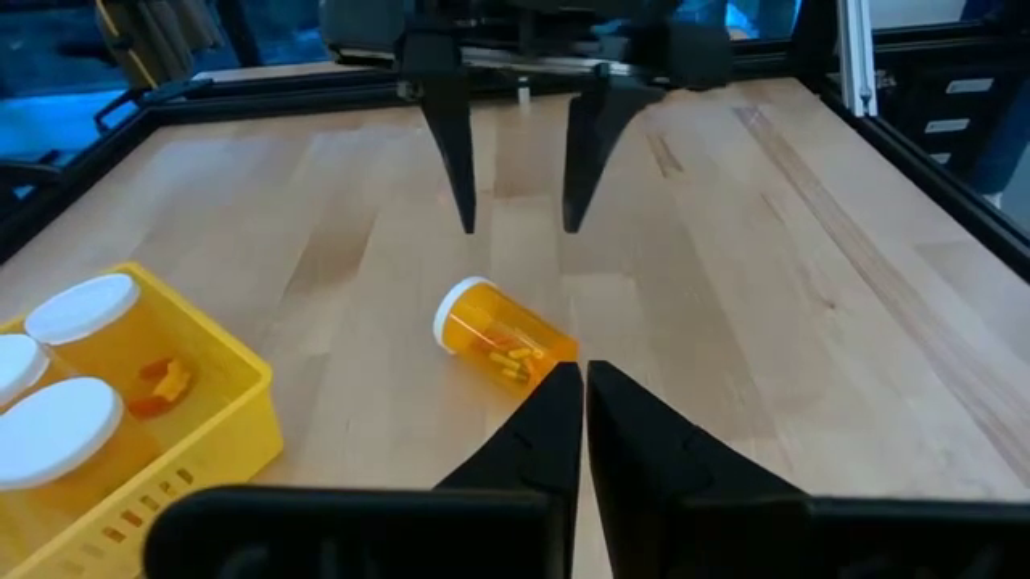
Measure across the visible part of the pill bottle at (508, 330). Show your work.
Actual size: about 4.2 cm
Opposite edges: (481, 370), (524, 308)
Size in the image = sqrt((524 - 481)^2 + (370 - 308)^2) = 75 px
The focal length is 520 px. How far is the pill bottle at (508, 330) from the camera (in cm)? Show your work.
Depth = focal length * actual size / size in the image = 520 * 4.2 / 75 = 29.1 cm
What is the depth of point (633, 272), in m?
0.347
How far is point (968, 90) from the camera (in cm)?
57.2
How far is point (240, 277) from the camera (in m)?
0.369
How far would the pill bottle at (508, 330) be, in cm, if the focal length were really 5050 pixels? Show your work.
Depth = focal length * actual size / size in the image = 5050 * 4.2 / 75 = 282.8 cm
